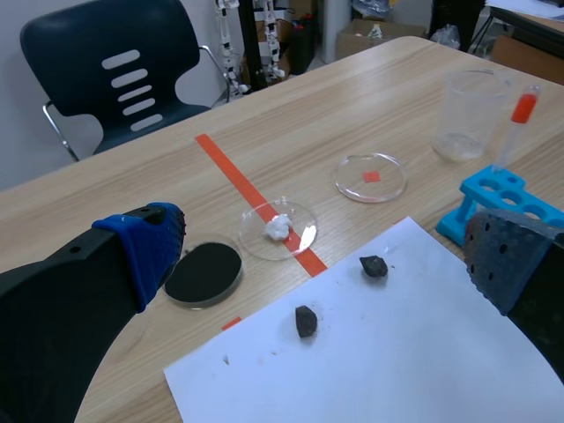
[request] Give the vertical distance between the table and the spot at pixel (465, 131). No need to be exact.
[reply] ~5 cm
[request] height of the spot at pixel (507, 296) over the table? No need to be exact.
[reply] ~22 cm
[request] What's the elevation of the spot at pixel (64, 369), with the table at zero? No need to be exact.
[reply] ~24 cm
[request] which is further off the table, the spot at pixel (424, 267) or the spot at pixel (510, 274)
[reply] the spot at pixel (510, 274)
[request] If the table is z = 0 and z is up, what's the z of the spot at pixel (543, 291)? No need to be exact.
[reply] ~23 cm
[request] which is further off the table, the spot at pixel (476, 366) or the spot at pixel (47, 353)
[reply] the spot at pixel (47, 353)
